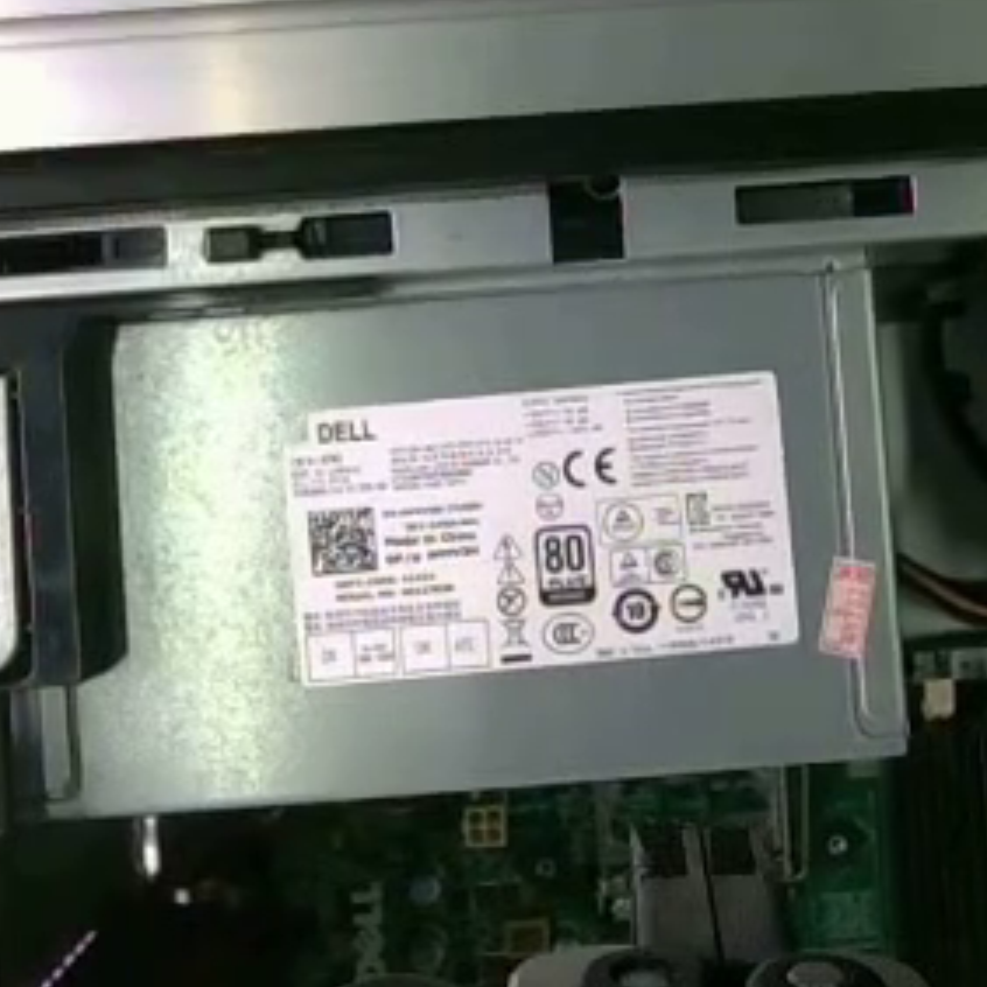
Would a 10 cm slot accommodate the grey metal box widthwise?
Yes.
I'd like the distance from the camera to the grey metal box. Tell me briefly.
In this image, the depth of the grey metal box is roughly 21.3 cm.
Estimate the actual length of the grey metal box. Tell me briefly.
The longest measurement of the grey metal box is around 11.8 cm.
